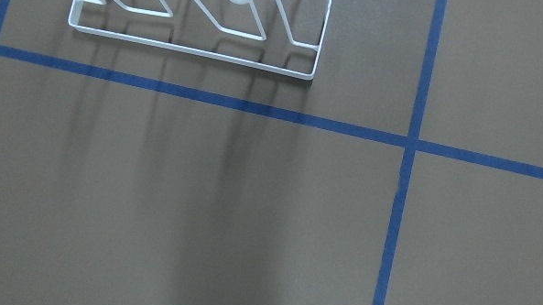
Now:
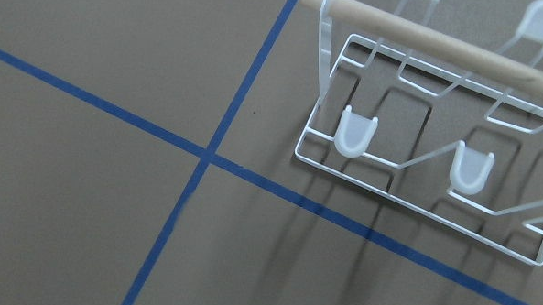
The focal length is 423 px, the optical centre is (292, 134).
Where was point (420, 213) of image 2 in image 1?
[203, 56]
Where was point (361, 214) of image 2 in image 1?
[149, 70]
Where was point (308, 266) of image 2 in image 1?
[106, 128]
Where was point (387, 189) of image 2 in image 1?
[170, 40]
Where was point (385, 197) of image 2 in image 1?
[167, 48]
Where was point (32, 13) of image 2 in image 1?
out of view
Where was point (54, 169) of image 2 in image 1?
out of view
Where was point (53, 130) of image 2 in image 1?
out of view
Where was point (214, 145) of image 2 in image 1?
out of view
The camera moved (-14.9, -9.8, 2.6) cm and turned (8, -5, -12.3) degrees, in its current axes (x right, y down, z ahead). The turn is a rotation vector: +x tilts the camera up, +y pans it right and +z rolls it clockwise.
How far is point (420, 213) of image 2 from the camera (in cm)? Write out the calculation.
Same point in image 1: (203, 56)
Lens distortion: small
Corrected for the turn = (203, 56) rotated by (-8, 5, 12.3) degrees = (254, 103)
Shift in x = 254 − 420 = -166 px
Pixels from centre = 254 − 292 = -38 px
Depth = (focal length × move right − pixels from centre × move ahead) / shift = (423 × (-14.9) − (-38) × 2.6) / (-166) = (-6302.7 − (-98.8)) / (-166) = -6203.9 / (-166) = 37.4 cm
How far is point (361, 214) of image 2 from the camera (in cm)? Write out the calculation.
Same point in image 1: (149, 70)
Lens distortion: small
Corrected for the turn = (149, 70) rotated by (-8, 5, 12.3) degrees = (201, 106)
Shift in x = 201 − 361 = -160 px
Pixels from centre = 201 − 292 = -91 px
Depth = (focal length × move right − pixels from centre × move ahead) / shift = (423 × (-14.9) − (-91) × 2.6) / (-160) = (-6302.7 − (-236.6)) / (-160) = -6066.1 / (-160) = 37.9 cm
